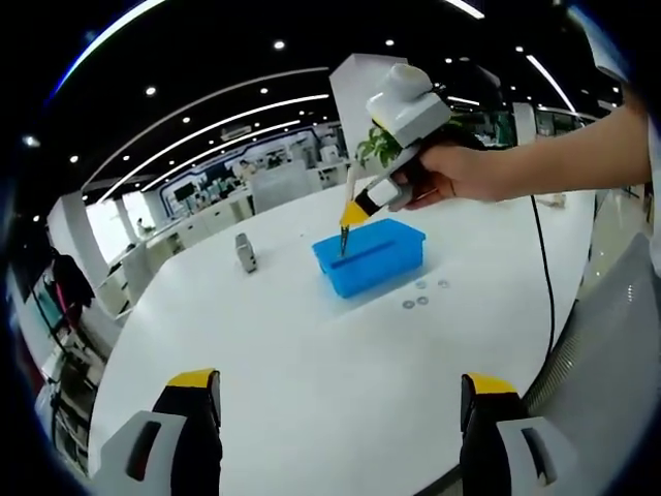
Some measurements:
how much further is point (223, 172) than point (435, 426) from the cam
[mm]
4006 millimeters
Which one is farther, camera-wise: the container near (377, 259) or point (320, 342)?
the container near (377, 259)
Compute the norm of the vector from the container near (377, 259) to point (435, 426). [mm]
234 millimeters
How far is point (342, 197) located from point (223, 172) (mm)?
4682 millimeters
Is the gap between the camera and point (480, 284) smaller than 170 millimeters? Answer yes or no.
no
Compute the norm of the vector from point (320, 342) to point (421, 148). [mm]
254 millimeters
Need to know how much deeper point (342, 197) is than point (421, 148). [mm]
698 millimeters
